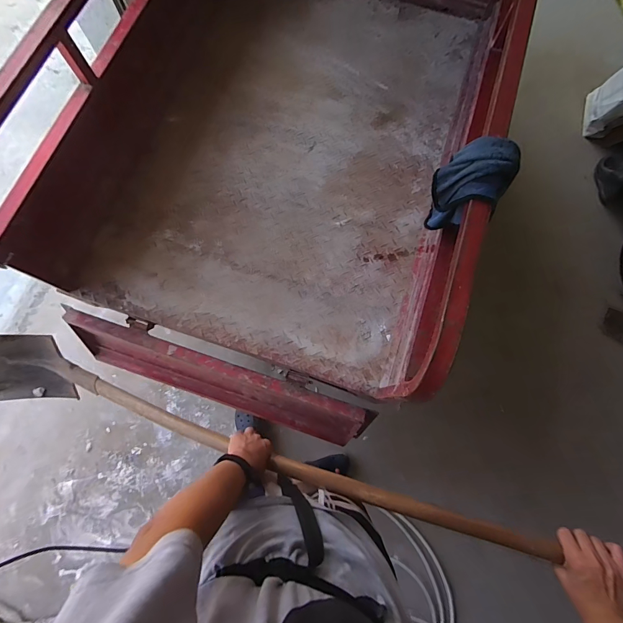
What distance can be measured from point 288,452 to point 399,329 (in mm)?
784

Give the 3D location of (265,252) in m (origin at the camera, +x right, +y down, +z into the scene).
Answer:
(-0.141, -0.183, 1.069)

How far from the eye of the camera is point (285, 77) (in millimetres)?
1245

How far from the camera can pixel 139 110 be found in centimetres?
103.7

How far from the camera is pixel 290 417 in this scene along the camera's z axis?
3.893ft

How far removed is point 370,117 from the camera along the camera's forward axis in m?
1.199

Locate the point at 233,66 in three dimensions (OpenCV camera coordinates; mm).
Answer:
(-285, -897, 1253)

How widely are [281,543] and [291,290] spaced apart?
683 millimetres

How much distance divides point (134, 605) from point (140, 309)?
2.950ft

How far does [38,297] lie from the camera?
1628mm

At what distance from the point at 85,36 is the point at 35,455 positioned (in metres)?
2.143

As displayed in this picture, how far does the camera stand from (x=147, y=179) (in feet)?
3.598

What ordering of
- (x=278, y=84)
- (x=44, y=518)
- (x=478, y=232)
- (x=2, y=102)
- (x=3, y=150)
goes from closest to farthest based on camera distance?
(x=478, y=232)
(x=2, y=102)
(x=278, y=84)
(x=44, y=518)
(x=3, y=150)

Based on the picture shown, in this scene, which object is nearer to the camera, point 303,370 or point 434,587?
point 303,370

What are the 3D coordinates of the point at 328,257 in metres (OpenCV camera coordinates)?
(0.054, -0.169, 1.064)

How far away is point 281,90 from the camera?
1231 mm

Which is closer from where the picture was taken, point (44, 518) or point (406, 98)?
point (406, 98)

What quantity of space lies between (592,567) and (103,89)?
4.696ft

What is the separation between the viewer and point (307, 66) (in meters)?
1.252

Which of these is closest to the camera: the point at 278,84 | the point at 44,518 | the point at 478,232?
the point at 478,232

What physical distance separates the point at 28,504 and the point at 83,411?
383 mm

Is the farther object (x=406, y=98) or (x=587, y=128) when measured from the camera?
(x=587, y=128)

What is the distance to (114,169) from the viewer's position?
0.984 metres
